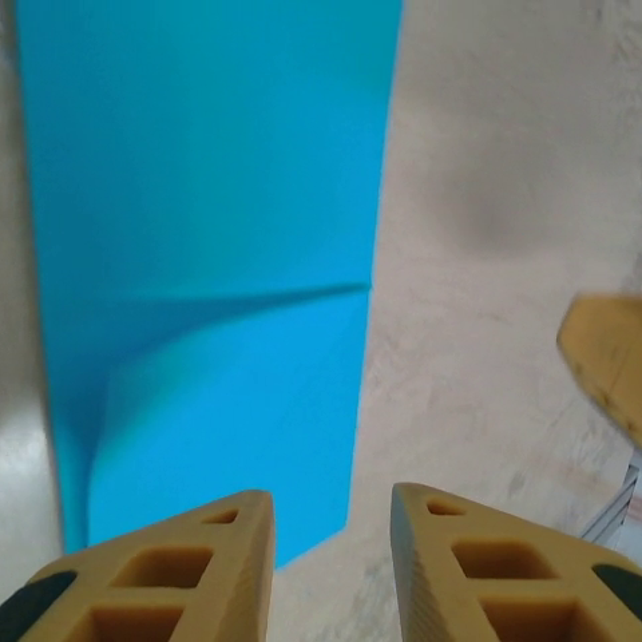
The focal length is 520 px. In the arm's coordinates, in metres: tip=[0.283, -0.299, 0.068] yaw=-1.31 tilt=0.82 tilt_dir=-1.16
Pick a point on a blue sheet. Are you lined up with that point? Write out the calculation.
Blue sheet: pixel (205, 137)
Spot straight below the gripper: (176, 408)
Gap right in the image: about 0.012 m
Gap up in the image: about 0.062 m
Image right, in the arm's axes = (cos(yaw), sin(yaw)) = (cos(-1.31), sin(-1.31)) = (0.258, -0.966)
Image up, in the arm's axes = (-sin(yaw), cos(yaw)) = (0.966, 0.258)
Move = gap right * image right + gap up * image up = 0.012 * (0.258, -0.966) + 0.062 * (0.966, 0.258) = (0.063, 0.004) m
Target = tip + move = (0.283, -0.299) + (0.063, 0.004) = (0.346, -0.295) m
Distance to move = sqrt(0.063^2 + 0.004^2) = 0.063 m
Lined up (within 0.02 m)? 0.063 >= 0.02, so no
